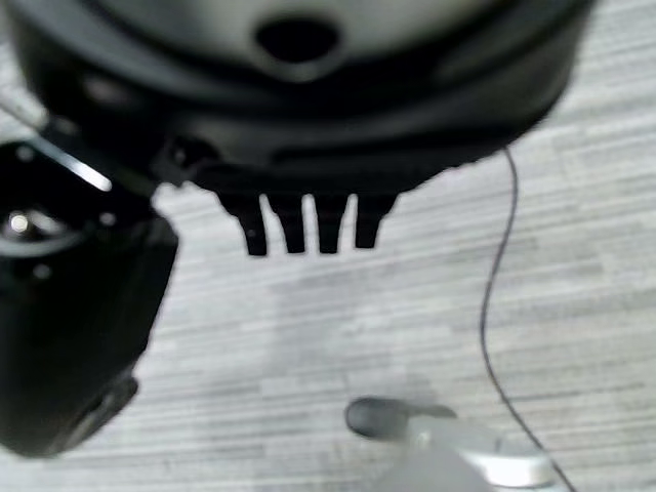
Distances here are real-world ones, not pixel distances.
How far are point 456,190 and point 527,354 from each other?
336 mm

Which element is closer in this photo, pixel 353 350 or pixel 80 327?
pixel 80 327

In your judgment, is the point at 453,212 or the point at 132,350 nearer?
the point at 132,350

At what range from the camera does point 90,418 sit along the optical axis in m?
0.093

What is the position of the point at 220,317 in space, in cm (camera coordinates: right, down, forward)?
(-23.7, 13.6, 69.2)

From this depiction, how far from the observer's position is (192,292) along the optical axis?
0.732 m

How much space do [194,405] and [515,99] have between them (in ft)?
2.498

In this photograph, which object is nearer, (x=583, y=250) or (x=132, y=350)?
(x=132, y=350)

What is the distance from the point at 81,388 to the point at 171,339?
72.0 cm

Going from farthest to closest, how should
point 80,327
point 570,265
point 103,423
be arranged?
point 570,265 → point 103,423 → point 80,327

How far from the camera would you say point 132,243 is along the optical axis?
68 mm

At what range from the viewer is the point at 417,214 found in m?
0.646

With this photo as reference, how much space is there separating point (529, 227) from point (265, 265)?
544mm

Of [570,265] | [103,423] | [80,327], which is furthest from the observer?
[570,265]

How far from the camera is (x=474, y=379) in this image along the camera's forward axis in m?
0.558

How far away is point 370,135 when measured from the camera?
0.057 meters

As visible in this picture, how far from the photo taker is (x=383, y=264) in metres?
0.635

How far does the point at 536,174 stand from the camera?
2.042 feet

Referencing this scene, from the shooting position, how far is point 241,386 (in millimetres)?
639

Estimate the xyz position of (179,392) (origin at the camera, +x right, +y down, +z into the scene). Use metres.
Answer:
(-0.319, 0.294, 0.674)

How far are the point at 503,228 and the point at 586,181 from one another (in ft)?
0.585

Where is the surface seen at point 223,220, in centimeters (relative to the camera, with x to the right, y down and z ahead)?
(-25.5, -8.8, 76.7)

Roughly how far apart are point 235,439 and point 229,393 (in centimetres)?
8.7
